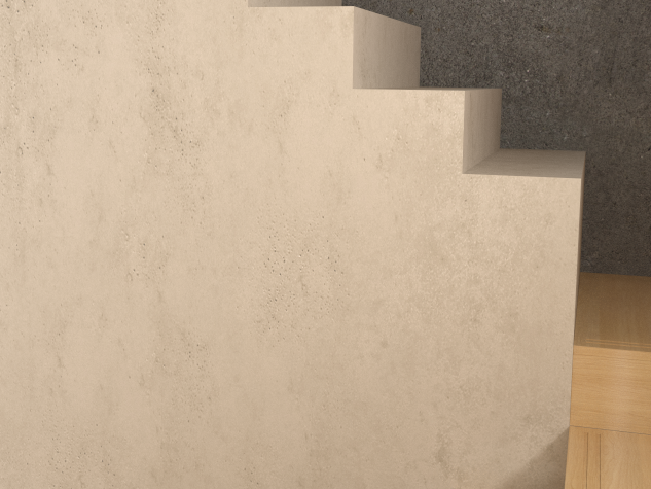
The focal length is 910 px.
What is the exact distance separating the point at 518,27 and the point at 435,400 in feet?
3.90

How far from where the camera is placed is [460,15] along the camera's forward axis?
106 inches

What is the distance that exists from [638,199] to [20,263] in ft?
5.66

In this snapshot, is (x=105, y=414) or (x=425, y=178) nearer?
(x=425, y=178)

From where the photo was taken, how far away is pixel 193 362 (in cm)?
224

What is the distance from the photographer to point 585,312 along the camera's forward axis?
2.25 meters

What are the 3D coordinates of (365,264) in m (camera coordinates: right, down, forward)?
(0.09, 0.04, 2.08)

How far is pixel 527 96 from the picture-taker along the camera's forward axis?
268cm

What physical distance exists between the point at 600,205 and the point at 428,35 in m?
0.72

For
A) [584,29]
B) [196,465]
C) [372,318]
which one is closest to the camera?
[372,318]

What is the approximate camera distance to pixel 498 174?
1973mm

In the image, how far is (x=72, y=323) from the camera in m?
2.33

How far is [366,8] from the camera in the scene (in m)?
2.77

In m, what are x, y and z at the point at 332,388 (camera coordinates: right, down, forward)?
(0.02, 0.33, 2.15)

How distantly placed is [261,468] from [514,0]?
4.93 feet

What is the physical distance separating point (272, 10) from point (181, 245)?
0.60 meters

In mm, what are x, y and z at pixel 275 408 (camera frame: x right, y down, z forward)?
(-120, 389, 2201)

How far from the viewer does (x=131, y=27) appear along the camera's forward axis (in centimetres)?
214

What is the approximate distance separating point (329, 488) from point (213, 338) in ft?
1.48

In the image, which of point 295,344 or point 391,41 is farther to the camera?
point 391,41

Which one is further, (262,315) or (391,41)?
(391,41)

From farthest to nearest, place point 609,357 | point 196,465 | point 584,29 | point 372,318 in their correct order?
point 584,29 → point 196,465 → point 372,318 → point 609,357

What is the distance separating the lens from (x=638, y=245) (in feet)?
8.75
